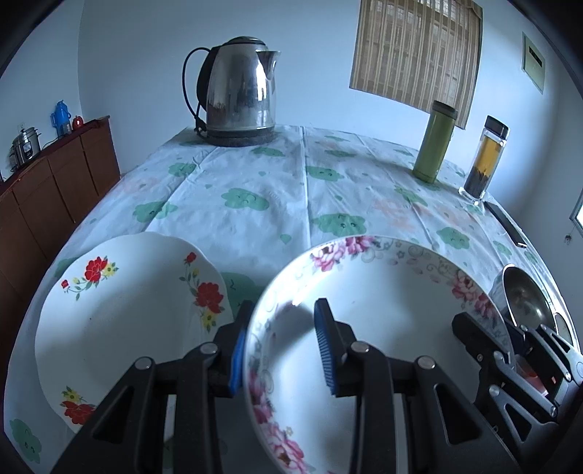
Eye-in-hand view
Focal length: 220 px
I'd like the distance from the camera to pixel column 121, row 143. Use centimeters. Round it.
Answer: roughly 152 centimeters
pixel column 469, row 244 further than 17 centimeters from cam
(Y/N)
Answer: Y
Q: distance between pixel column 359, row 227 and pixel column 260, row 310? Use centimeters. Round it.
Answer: roughly 18 centimeters
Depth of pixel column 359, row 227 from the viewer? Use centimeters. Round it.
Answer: roughly 25 centimeters
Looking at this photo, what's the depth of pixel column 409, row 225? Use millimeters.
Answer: roughly 263 millimeters
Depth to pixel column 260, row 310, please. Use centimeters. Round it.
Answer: roughly 10 centimeters
